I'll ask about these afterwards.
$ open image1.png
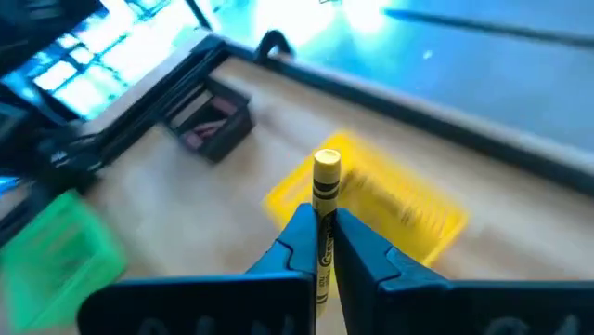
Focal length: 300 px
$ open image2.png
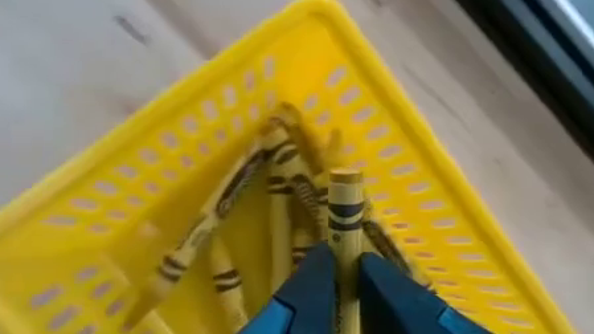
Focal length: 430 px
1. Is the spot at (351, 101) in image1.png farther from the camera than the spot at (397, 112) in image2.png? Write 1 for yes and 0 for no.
1
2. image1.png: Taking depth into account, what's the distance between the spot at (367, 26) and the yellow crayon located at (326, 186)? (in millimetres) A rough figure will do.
2135 mm
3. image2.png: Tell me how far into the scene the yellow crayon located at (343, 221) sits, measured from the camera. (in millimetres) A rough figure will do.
103 mm
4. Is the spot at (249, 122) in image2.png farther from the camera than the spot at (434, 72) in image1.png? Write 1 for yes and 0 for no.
0
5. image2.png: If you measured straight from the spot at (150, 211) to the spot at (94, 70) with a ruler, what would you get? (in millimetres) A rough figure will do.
56 mm
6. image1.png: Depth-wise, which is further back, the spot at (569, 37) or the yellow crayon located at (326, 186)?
The spot at (569, 37)
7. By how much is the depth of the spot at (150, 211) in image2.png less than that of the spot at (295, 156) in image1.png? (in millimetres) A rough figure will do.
251 mm
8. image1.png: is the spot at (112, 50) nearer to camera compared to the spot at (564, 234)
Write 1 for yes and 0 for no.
0
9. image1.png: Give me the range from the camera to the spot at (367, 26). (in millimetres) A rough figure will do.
1968 mm
